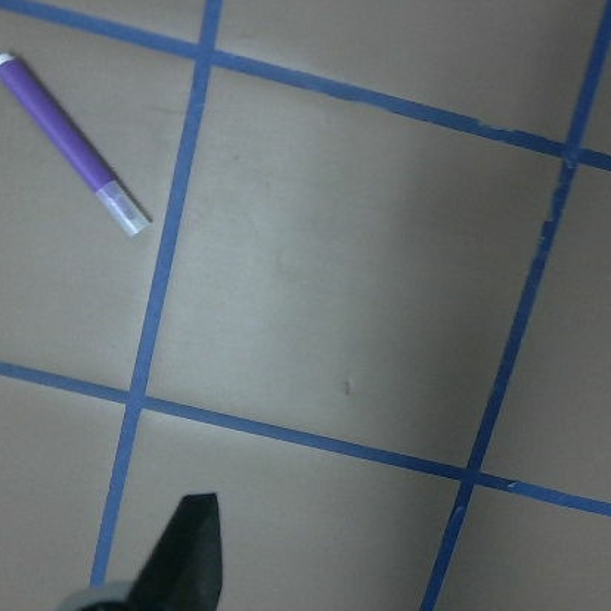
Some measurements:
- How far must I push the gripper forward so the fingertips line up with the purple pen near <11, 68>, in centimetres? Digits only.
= 27.3
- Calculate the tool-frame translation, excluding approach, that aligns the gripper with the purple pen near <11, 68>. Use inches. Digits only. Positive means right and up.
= (-9.2, 5.7)
